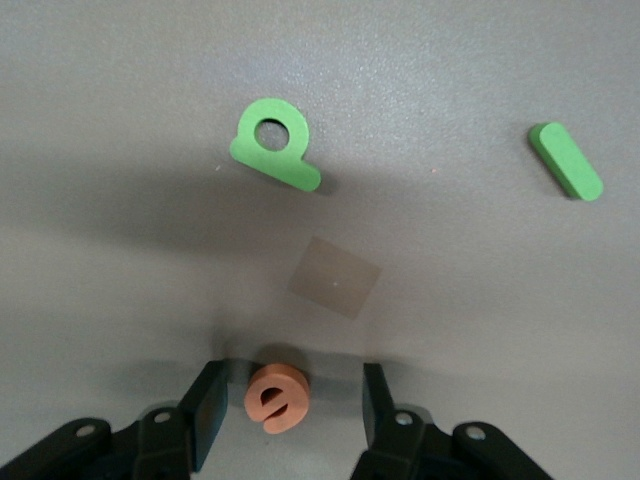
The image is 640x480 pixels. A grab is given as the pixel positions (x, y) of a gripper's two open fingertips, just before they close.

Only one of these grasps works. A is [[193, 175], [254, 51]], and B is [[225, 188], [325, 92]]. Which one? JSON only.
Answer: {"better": "B", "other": "slips"}

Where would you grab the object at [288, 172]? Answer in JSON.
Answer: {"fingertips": [[260, 204], [312, 77]]}

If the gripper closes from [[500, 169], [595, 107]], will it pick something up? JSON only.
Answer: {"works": true}

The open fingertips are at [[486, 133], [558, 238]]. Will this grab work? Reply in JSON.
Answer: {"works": false, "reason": "misses"}

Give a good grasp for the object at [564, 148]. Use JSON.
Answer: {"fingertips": [[525, 191], [598, 130]]}

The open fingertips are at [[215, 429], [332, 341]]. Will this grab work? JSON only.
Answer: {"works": true}

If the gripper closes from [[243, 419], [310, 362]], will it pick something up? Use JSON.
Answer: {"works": true}

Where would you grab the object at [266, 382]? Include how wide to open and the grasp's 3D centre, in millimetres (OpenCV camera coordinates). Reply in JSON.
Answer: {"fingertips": [[219, 384], [334, 400]], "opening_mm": 47, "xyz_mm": [-18, 62, 157]}

